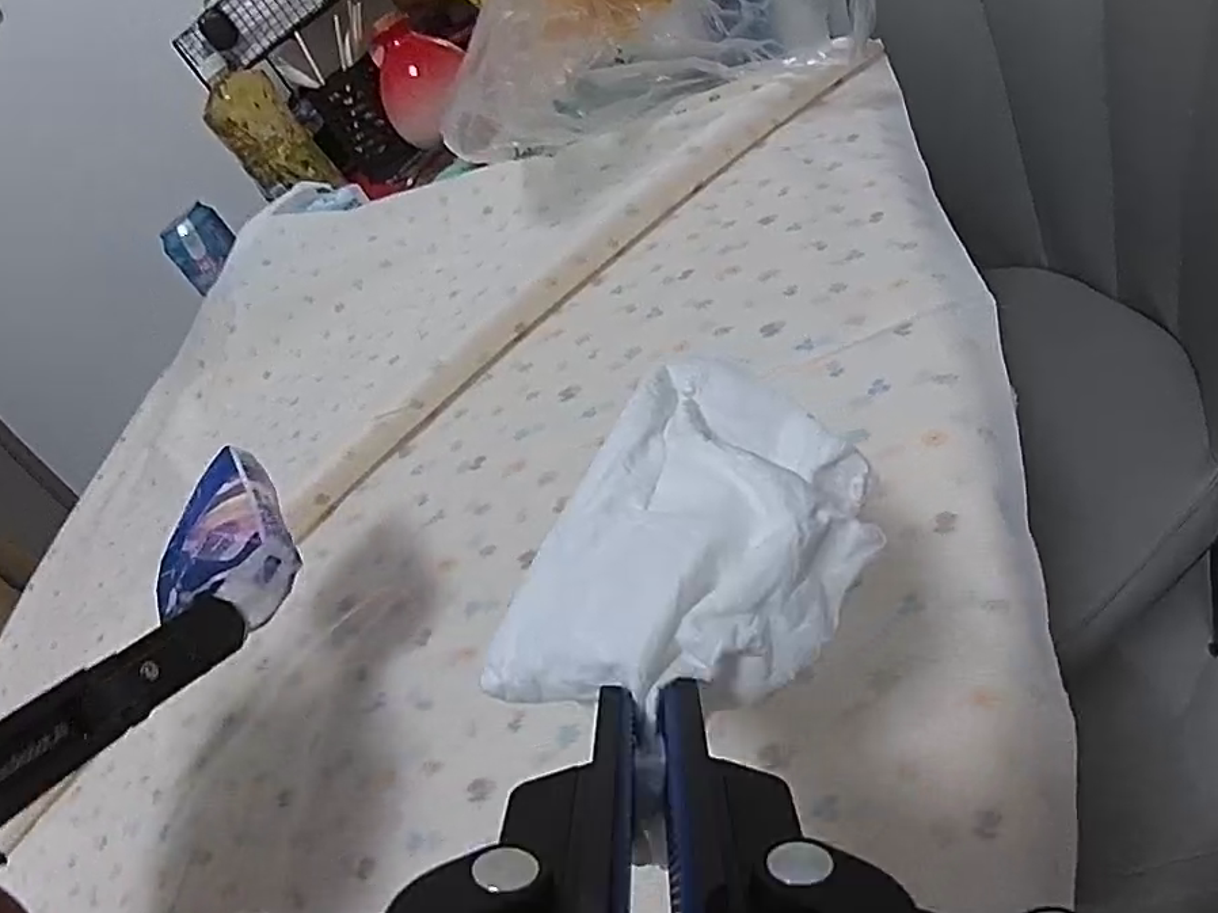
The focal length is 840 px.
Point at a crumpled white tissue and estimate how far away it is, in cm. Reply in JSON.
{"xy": [707, 539], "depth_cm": 13.5}
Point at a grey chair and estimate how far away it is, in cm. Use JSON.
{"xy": [1114, 132], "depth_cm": 53.8}
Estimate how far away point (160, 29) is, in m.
0.900
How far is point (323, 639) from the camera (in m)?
0.312
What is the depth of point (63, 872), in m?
0.294
